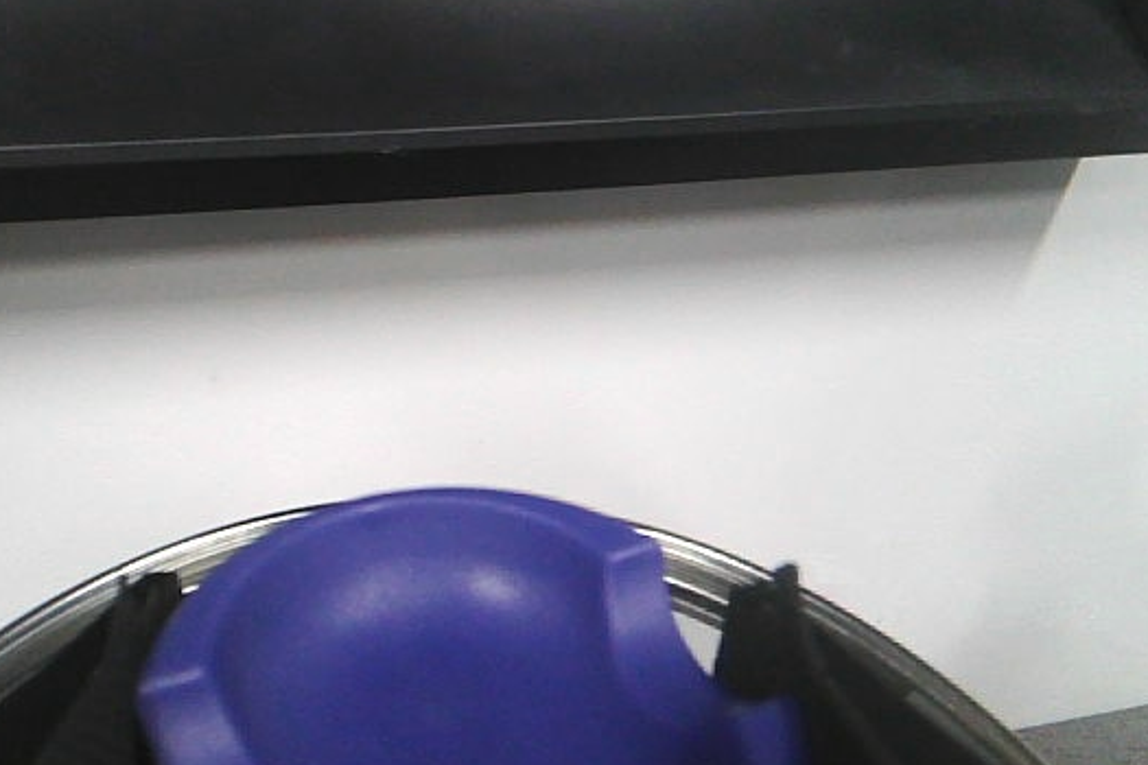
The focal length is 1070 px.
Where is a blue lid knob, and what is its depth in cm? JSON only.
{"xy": [462, 707], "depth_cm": 10.2}
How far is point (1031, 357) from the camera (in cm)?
48.1
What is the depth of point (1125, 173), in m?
0.47
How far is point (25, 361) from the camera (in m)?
0.38
